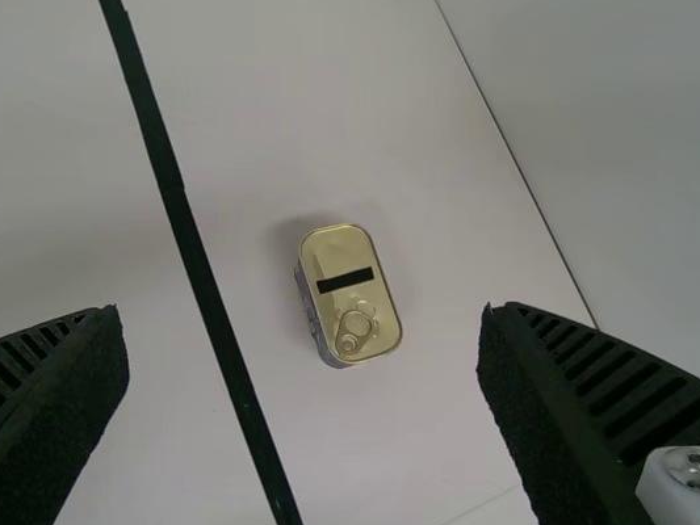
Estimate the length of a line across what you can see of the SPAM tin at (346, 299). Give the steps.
Physical span ~ 10.1 cm
Opposite edges: (322, 227), (367, 360)
Apparent span = sqrt((367 - 322)**2 + (360 - 227)**2) = 140 px
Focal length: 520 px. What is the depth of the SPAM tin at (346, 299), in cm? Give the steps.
Depth = focal length * physical span / apparent span = 520 * 10.1 / 140 = 37.5 cm
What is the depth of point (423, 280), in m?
0.436
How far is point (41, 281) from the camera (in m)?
0.369
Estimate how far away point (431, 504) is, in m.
0.385
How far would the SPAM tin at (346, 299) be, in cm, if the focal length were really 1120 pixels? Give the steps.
Depth = focal length * physical span / apparent span = 1120 * 10.1 / 140 = 80.8 cm
